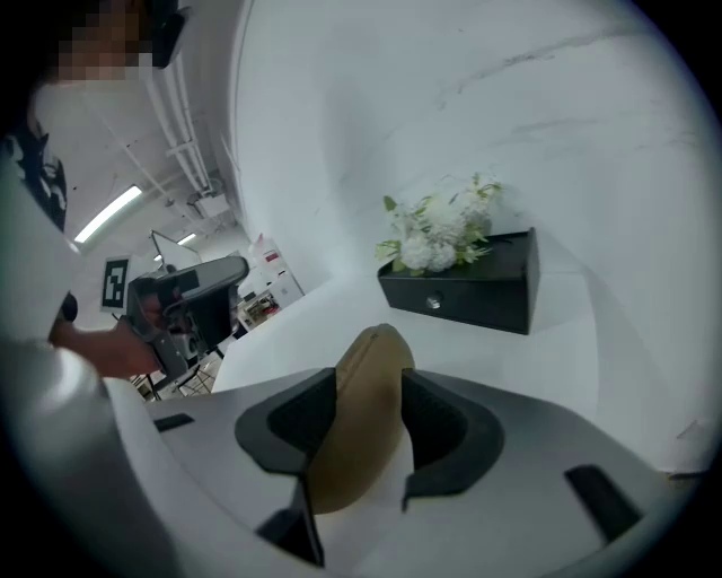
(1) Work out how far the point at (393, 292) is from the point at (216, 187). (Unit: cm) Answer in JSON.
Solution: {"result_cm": 403.7}
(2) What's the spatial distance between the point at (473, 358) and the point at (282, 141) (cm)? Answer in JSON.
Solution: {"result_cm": 91.3}
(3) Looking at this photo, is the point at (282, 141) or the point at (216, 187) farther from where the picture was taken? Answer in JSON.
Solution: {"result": "point at (216, 187)"}
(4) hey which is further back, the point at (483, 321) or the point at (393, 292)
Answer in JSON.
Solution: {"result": "point at (393, 292)"}
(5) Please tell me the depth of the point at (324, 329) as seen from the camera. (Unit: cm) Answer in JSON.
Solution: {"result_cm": 41.3}
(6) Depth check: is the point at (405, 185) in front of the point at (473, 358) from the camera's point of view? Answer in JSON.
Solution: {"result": false}
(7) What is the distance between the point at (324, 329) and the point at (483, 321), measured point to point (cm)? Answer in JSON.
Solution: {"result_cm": 34.2}
